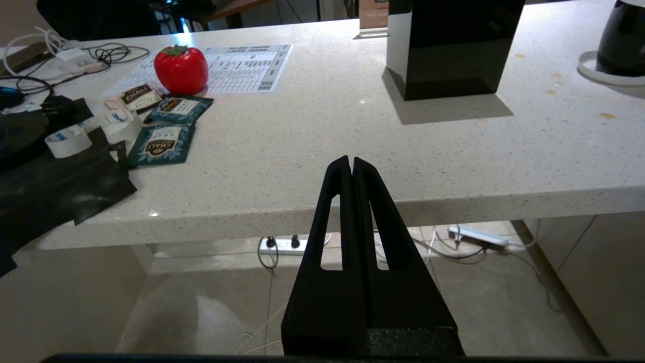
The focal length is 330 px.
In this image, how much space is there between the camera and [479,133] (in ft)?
1.307

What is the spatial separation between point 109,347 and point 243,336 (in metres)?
0.450

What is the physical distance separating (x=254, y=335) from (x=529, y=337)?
3.005ft

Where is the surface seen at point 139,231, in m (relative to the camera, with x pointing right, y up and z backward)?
(-0.192, -0.051, -0.344)

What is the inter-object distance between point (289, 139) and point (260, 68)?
250mm

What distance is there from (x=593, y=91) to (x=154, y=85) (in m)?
0.666

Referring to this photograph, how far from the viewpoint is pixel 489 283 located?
1194 millimetres

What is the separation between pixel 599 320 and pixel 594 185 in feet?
3.071

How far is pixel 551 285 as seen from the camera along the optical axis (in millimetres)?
1167

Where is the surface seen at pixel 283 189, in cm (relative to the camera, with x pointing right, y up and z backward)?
(-4.0, -0.6, -34.5)

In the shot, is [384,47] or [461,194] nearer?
[461,194]

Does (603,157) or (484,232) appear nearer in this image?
(603,157)

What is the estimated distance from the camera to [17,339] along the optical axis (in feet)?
2.728

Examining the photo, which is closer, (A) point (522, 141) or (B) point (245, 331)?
(A) point (522, 141)

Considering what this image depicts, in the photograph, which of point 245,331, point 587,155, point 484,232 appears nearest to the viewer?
point 587,155

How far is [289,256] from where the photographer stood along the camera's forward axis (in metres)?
1.360

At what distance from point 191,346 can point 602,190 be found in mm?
1234

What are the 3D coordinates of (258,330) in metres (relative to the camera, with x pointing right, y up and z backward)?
(-0.227, -0.523, -1.162)

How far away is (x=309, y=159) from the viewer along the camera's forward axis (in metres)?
0.382

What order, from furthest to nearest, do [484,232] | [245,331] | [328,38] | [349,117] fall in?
1. [484,232]
2. [245,331]
3. [328,38]
4. [349,117]

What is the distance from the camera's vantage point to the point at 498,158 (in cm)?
36.2

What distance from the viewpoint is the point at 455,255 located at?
4.218 feet

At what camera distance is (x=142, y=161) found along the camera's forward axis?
396mm
